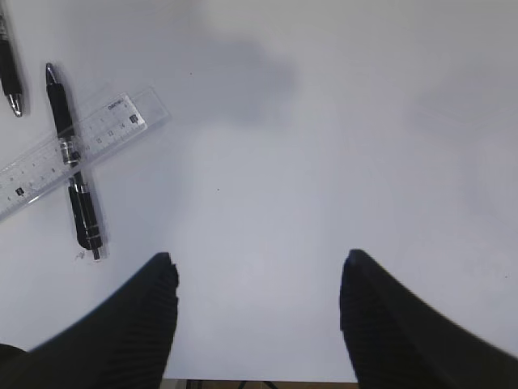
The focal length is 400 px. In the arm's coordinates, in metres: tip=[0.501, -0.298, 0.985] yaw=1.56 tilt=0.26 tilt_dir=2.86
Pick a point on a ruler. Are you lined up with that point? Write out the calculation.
Ruler: pixel (38, 172)
Spot straight below the gripper: (234, 168)
Offset right in the image: about -0.143 m
Offset up in the image: about 0.000 m
Image right, in the arm's axes = (cos(yaw), sin(yaw)) = (cos(1.56), sin(1.56)) = (0.011, 1.000)
Image up, in the arm's axes = (-sin(yaw), cos(yaw)) = (-1.000, 0.011)
Move = offset right * image right + offset up * image up = -0.143 * (0.011, 1.000) + 0.000 * (-1.000, 0.011) = (-0.002, -0.143) m
Goal = tip + move = (0.501, -0.298) + (-0.002, -0.143) = (0.499, -0.441) m
Distance to move = sqrt((-0.002)^2 + (-0.143)^2) = 0.143 m
Lined up (within 0.02 m)? 0.143 >= 0.02, so no
